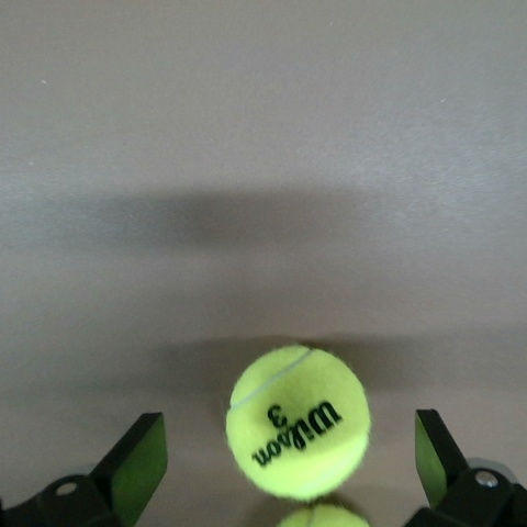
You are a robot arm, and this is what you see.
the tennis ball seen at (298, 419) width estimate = 6.5 centimeters
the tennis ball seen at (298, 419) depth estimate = 18.6 centimeters
